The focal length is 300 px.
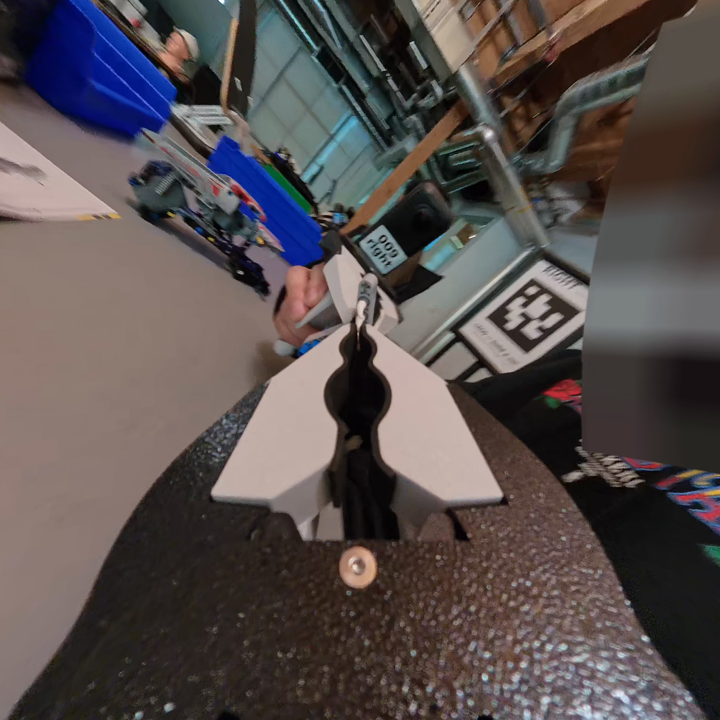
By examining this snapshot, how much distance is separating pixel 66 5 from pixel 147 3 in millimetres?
6206

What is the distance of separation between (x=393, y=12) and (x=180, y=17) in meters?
2.910

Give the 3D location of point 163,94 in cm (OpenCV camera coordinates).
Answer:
(-32.5, -44.0, 50.0)

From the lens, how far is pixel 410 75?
433.6cm

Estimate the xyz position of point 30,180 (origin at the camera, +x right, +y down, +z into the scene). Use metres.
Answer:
(-0.256, -0.140, 0.235)

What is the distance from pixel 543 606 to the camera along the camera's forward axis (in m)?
0.046

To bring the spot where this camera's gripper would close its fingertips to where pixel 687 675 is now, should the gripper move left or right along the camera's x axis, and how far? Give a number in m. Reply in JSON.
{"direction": "right", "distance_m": 0.173}

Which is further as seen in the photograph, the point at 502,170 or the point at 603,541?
the point at 502,170

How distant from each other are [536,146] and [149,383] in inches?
181.65

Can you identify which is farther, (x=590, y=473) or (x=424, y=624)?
(x=590, y=473)

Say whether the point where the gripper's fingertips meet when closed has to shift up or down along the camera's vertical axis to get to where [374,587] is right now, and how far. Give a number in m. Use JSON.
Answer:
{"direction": "down", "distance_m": 0.051}

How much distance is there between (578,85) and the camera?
215.6cm

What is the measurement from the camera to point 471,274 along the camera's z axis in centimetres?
414.4

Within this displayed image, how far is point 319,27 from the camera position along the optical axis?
4765 millimetres

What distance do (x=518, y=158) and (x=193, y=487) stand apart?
13.715 ft

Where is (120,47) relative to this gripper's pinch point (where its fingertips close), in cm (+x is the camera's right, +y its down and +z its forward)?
(-36.9, -46.9, 31.4)

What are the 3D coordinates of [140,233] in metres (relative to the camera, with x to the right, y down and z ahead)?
(-0.220, -0.127, 0.303)

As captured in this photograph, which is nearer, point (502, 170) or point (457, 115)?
point (502, 170)

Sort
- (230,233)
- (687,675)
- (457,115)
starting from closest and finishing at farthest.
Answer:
1. (687,675)
2. (230,233)
3. (457,115)

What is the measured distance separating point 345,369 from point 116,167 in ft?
1.518

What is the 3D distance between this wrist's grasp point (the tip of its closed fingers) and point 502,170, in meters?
3.927

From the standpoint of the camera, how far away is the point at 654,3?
2.092 metres

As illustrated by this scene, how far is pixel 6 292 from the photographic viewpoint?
6.28 inches

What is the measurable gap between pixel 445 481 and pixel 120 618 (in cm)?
6.2

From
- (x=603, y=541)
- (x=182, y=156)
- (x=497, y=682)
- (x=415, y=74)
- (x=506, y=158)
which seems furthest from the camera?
(x=415, y=74)

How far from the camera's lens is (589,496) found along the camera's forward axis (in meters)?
0.250

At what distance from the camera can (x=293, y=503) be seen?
0.065 m
